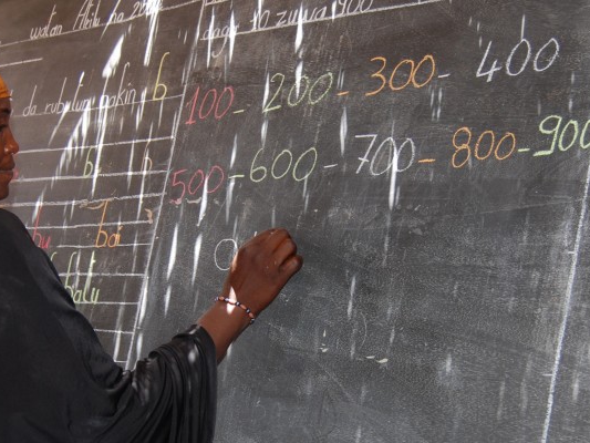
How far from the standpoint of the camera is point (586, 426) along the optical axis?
6.68ft

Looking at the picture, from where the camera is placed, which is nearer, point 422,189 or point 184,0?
point 422,189

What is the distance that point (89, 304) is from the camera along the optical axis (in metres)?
3.13

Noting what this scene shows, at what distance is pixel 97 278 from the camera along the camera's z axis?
3134 millimetres

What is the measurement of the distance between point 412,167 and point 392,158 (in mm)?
61

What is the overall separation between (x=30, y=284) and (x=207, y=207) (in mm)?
803

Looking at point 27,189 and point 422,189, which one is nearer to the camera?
point 422,189

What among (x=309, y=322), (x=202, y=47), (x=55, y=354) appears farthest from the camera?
(x=202, y=47)

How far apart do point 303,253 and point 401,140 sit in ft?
1.14

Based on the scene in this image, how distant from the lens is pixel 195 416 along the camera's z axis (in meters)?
2.38

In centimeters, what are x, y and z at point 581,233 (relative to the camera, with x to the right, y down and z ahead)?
(54, 2, 213)

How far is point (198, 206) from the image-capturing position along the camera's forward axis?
2862mm

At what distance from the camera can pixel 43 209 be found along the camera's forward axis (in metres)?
3.40

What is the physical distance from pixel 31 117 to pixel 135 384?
1587 millimetres

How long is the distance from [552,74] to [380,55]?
47 centimetres

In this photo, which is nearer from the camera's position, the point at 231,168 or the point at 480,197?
the point at 480,197

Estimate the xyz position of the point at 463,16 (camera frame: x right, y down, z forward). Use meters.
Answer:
(0.37, -0.45, 2.46)

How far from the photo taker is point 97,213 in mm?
3199

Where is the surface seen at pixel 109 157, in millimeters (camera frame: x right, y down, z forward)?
(-538, -184, 3228)

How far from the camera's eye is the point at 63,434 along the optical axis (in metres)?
2.10

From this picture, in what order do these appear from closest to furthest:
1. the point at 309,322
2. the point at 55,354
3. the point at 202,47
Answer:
the point at 55,354, the point at 309,322, the point at 202,47

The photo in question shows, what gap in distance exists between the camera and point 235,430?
263cm

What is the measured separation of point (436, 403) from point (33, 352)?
2.64 feet
